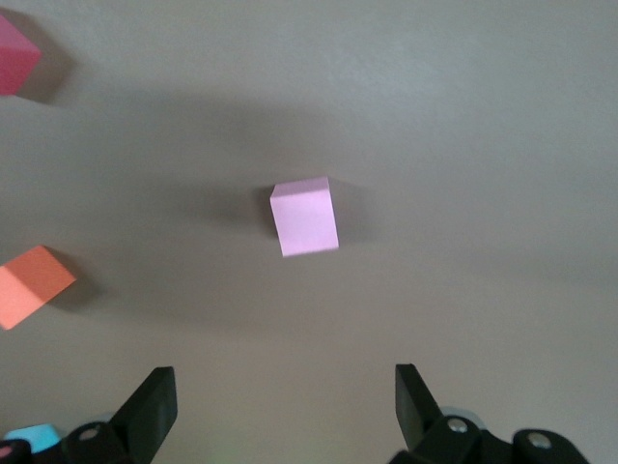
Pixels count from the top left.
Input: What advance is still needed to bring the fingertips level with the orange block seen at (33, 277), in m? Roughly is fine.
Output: approximately 0.26 m
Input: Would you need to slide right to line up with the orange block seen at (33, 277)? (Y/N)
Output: N
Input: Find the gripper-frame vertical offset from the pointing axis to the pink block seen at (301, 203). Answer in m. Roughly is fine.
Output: up 0.06 m
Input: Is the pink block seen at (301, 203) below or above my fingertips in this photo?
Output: above
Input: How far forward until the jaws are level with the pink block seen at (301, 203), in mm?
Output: approximately 215 mm
